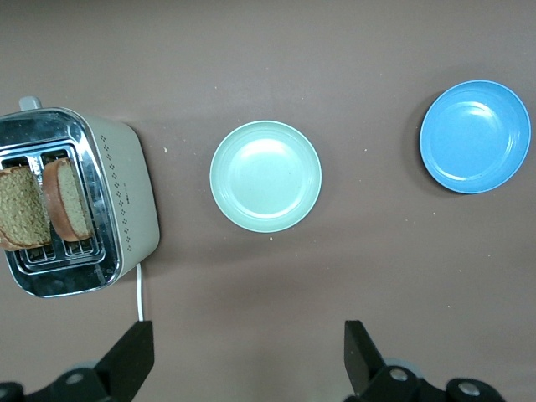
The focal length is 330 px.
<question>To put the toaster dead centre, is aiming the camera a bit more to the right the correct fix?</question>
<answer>no</answer>
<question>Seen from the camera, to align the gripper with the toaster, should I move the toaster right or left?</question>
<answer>right</answer>
